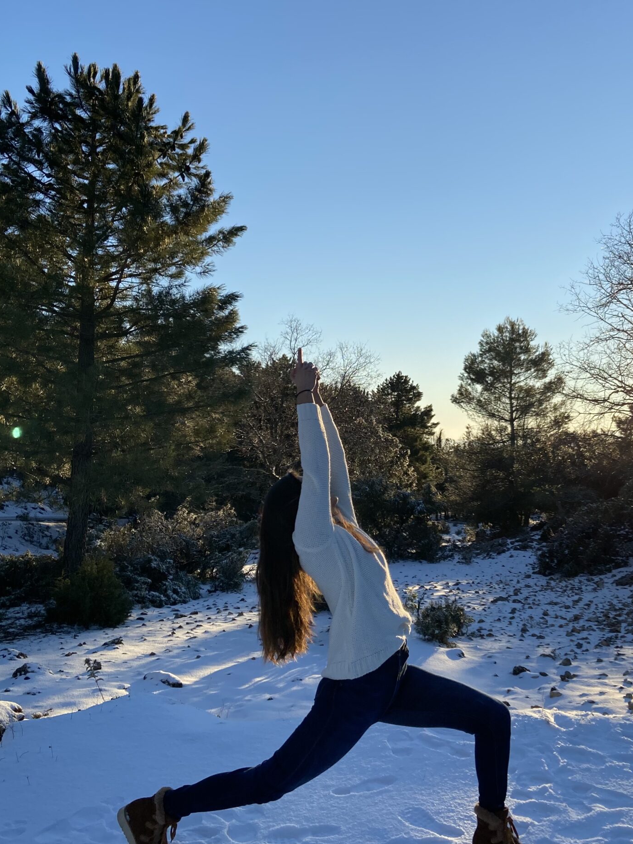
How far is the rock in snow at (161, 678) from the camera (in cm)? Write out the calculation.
Endpoints: (145, 673), (184, 683)
Real size ≈ 35.8 cm
Size in pixels = √((184 − 145)² + (683 − 673)²) = 40 px
Focal length ≈ 700 px
Distance = focal length × real size / size in pixels = 700 × 35.8 / 40 = 626.5 cm
